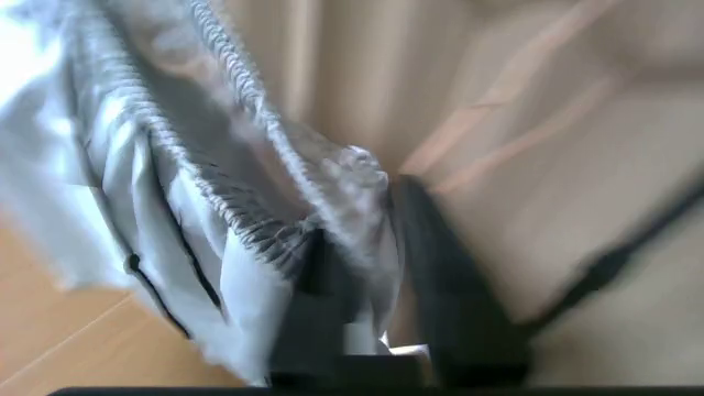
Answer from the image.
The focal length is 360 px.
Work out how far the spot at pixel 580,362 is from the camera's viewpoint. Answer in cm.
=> Its depth is about 57.6 cm.
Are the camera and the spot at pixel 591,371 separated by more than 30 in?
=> No.
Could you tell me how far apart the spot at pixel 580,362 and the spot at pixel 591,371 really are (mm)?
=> About 21 mm, straight-line.
